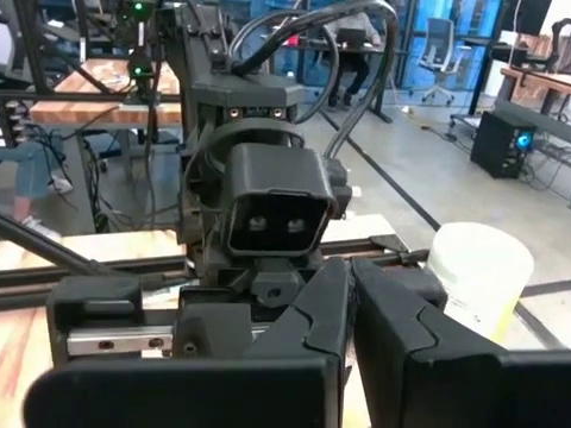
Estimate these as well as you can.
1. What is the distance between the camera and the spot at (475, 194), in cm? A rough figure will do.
Looks like 295 centimetres.
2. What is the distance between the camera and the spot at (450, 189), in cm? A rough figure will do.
299 centimetres from the camera.
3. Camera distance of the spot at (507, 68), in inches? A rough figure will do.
131 inches, roughly.
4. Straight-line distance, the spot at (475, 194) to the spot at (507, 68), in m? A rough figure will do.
Best guess: 1.32 metres.
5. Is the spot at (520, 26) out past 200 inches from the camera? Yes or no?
no
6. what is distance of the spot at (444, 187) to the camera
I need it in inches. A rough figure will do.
About 119 inches from the camera.
